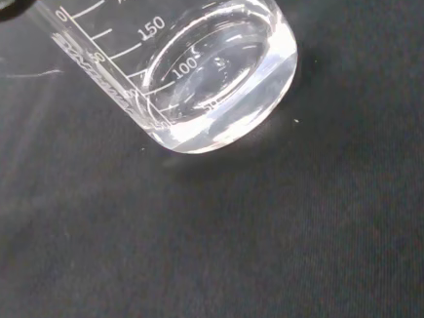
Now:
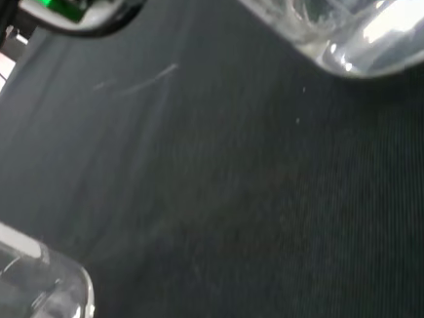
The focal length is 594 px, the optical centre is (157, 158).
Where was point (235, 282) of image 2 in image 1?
[91, 245]
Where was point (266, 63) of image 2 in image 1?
hidden
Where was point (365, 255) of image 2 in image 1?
[165, 241]
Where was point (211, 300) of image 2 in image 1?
[74, 255]
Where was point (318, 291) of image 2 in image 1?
[138, 257]
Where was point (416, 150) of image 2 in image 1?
[200, 189]
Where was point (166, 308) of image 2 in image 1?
[43, 256]
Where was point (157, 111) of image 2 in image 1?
[42, 106]
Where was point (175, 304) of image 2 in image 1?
[50, 254]
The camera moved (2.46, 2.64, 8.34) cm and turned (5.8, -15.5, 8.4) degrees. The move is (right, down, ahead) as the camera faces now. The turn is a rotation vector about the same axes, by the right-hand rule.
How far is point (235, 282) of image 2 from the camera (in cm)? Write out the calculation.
Match in image 1: (91, 245)
Lens distortion: small
With the camera's turn undone = (91, 245) rotated by (-5.8, 15.5, -8.4) degrees = (271, 306)
Disparity in x = 271 − 235 = 36 px
Pixels from centre = 271 − 157 = 114 px
Depth = (focal length × move right − pixels from centre × move ahead) / disparity = (594 × 2.46 − 114 × 8.34) / 36 = (1461.24 − 950.76) / 36 = 510.48 / 36 = 14.2 cm
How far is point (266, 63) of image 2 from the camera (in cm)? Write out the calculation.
Match in image 1: hidden, so can't triangulate
Estimated depth ≈ 18.2 cm
